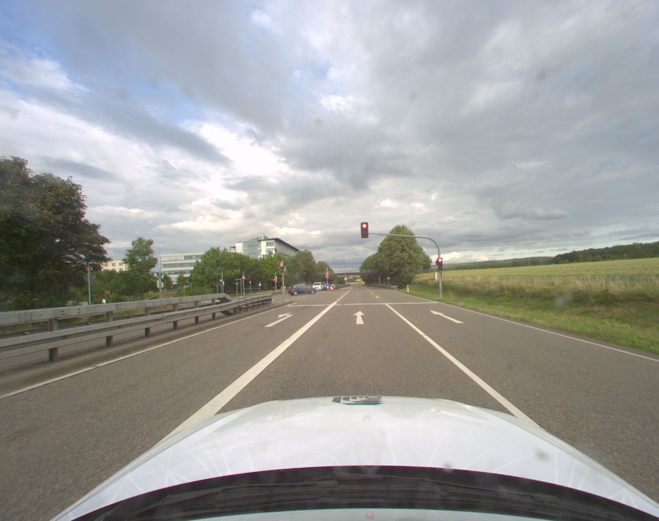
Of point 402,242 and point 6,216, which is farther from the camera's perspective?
point 402,242

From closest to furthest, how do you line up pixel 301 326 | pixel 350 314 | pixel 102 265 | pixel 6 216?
pixel 301 326 < pixel 350 314 < pixel 6 216 < pixel 102 265

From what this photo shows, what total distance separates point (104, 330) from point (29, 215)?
14784 millimetres

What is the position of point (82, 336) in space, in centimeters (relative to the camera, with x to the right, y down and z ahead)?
(-502, 156, 657)

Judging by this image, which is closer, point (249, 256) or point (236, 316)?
point (236, 316)

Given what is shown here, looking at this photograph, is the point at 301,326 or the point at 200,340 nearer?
the point at 200,340

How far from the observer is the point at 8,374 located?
5.42 metres

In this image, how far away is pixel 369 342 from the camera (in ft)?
24.0

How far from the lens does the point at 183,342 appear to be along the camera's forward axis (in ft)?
28.1

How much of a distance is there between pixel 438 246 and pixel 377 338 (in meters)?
19.6

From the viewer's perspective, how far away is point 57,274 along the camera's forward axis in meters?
19.0

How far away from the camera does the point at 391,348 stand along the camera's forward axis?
21.9ft

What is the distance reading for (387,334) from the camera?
8.33 metres

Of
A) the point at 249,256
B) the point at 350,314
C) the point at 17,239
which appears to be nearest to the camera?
the point at 350,314

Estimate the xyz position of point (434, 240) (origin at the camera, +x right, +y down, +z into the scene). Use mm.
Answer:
(9063, -1652, 25629)

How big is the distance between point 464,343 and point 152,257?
71.0 metres

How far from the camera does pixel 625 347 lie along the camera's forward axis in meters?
5.94

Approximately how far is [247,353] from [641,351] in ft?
27.0

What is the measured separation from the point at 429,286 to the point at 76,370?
139ft

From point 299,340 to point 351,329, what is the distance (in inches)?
80.5

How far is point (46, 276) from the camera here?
18758 mm

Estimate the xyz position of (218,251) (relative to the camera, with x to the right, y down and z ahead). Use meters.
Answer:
(-24.32, -1.94, 70.14)

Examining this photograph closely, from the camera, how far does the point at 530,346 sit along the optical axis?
630cm
